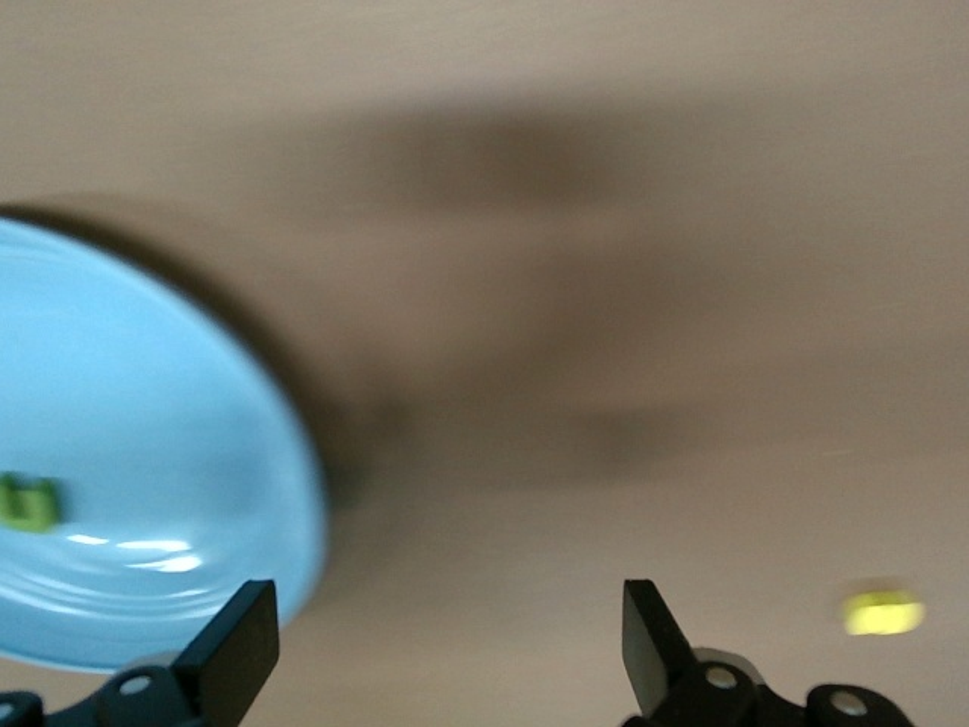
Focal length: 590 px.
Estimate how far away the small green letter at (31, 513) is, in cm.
23.8
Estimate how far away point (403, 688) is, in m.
0.291
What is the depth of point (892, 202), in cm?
18.0
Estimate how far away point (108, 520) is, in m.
0.234
